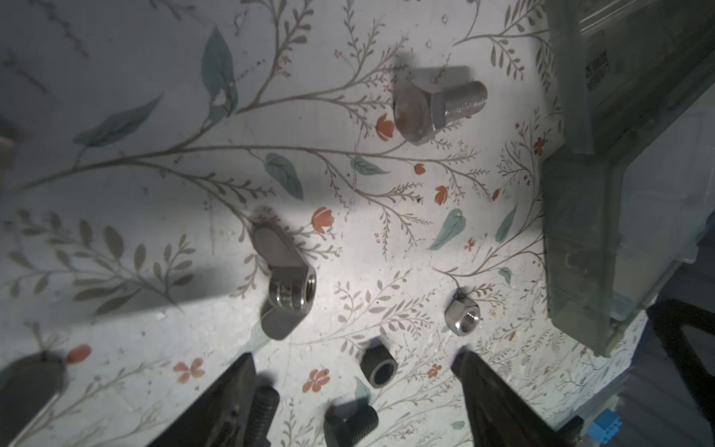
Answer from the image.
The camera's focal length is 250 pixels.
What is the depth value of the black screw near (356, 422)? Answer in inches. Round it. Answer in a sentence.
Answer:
Looking through the camera, the black screw near (356, 422) is about 6 in away.
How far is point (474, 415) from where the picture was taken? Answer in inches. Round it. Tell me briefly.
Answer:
The depth of point (474, 415) is 3 in.
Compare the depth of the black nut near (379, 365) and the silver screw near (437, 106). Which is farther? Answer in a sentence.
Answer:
Seen from the camera, of the black nut near (379, 365) and the silver screw near (437, 106) the further one is the black nut.
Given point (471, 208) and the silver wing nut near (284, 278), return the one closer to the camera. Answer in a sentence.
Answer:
Point (471, 208) and the silver wing nut near (284, 278) differ in depth, and the closer of them is the silver wing nut near (284, 278).
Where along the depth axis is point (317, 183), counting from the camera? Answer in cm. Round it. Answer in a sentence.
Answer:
Relative to the camera, point (317, 183) sits at a depth of 12 cm.
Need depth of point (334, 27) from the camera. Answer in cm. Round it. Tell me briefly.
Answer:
The depth of point (334, 27) is 10 cm.
